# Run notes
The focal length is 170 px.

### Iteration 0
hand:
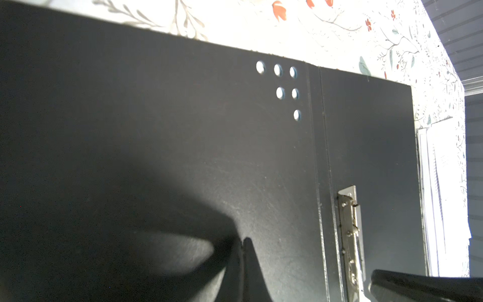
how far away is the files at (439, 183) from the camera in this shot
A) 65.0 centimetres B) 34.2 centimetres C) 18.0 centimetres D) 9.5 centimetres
B)
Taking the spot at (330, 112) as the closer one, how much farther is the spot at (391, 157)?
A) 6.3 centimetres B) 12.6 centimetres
A)
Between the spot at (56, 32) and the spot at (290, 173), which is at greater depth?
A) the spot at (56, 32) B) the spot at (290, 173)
B)

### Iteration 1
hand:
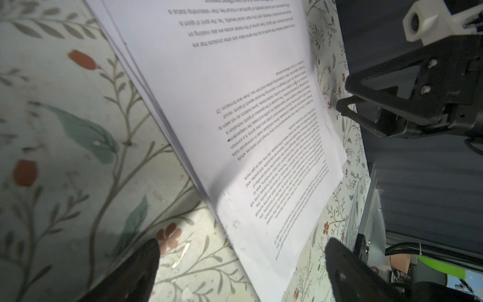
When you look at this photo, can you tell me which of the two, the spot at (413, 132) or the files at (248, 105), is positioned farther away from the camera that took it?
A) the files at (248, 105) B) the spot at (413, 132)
B)
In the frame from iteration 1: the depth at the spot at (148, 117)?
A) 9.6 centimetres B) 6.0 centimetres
A)
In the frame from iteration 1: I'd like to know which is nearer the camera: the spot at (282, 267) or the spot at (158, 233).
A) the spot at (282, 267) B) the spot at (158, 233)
B)
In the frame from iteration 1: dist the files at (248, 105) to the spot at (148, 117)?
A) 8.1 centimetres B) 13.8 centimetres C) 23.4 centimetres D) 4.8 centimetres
A)
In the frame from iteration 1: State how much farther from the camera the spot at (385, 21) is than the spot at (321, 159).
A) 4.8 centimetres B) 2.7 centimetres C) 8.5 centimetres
C)
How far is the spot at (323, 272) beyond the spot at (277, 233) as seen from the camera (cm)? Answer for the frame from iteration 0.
2.5 centimetres
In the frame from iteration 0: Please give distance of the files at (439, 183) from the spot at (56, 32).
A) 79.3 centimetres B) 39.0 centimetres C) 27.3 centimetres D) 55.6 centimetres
D)
